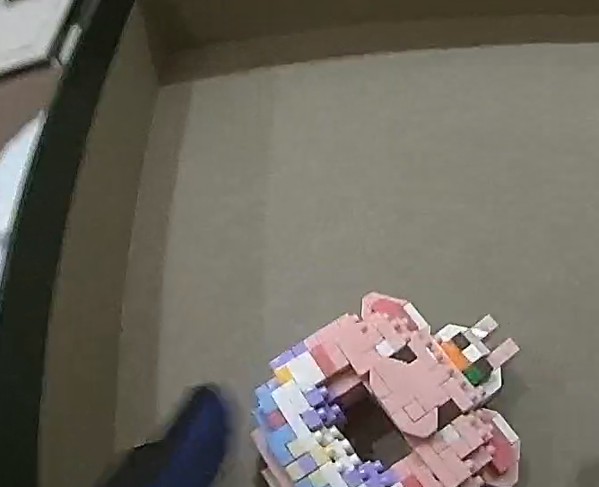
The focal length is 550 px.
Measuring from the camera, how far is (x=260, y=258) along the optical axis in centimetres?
16.7

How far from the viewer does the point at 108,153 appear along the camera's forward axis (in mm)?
167

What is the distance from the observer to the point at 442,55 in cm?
19.6

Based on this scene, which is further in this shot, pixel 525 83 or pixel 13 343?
pixel 525 83

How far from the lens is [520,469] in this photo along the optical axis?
0.403ft

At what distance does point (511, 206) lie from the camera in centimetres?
16.0

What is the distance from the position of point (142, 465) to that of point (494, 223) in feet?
0.392

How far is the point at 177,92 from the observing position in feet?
0.680

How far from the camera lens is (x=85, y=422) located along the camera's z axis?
0.131 metres

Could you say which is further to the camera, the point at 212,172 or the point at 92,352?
the point at 212,172

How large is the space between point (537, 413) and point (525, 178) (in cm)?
7.5

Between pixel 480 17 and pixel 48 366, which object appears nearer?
pixel 48 366

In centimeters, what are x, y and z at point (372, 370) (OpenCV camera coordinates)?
(1.5, 2.8, 11.7)

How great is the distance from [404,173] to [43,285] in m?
0.113

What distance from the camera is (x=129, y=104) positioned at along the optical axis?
18.3 centimetres

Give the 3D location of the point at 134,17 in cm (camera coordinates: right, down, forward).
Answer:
(-6.4, -8.0, 18.5)

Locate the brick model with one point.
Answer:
(387,430)

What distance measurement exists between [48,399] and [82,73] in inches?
3.61
